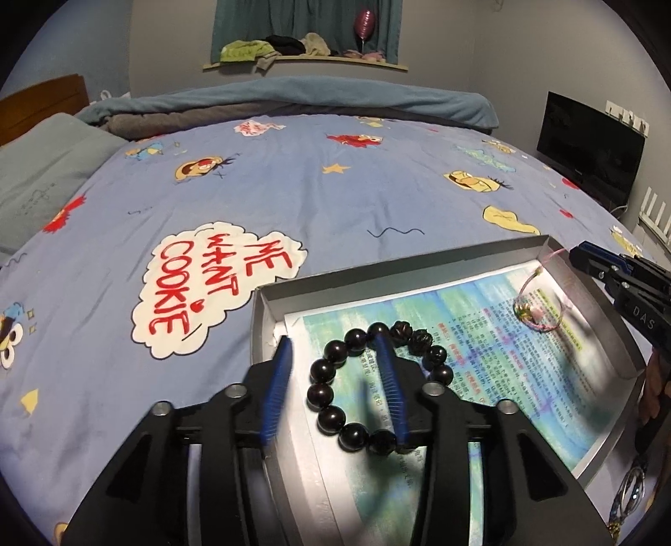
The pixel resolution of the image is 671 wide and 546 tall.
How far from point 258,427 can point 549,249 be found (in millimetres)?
301

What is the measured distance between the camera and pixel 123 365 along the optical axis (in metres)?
0.127

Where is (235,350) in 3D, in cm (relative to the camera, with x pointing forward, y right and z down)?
(15.0, -6.3, 4.6)

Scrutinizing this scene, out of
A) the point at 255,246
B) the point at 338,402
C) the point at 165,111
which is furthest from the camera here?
the point at 165,111

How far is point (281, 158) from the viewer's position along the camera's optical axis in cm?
41.6

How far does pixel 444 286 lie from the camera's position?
19.6cm

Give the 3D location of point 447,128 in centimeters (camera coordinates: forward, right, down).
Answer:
(80.3, 42.7, -56.9)

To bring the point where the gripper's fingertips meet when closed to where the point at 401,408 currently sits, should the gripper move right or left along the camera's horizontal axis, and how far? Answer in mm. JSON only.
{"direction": "right", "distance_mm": 21}

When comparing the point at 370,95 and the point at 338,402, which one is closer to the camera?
the point at 338,402

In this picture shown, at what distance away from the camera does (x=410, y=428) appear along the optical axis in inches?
2.53

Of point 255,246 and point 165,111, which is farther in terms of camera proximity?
point 165,111

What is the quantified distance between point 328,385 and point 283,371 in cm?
4.8

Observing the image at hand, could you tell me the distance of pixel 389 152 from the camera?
1.537ft

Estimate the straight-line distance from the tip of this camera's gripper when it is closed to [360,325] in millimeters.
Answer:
42

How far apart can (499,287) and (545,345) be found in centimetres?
6.8

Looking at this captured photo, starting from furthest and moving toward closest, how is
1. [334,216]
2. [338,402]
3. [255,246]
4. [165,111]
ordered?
[165,111], [334,216], [255,246], [338,402]

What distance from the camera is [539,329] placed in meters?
0.162

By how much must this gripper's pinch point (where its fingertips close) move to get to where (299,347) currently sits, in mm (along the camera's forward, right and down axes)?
(26, -22, 9)

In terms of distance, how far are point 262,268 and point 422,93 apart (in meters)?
1.048

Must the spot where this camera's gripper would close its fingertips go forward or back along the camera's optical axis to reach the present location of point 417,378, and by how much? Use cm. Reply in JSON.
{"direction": "back", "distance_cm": 4.5}

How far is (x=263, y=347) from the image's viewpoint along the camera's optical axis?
137mm

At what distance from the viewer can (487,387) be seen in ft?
0.441

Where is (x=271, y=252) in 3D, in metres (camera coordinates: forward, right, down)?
(0.221, -0.057, -0.022)

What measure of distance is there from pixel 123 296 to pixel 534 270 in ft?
1.300

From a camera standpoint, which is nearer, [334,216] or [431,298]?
[431,298]

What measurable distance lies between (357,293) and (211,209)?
0.214 metres

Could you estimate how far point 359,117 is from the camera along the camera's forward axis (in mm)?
795
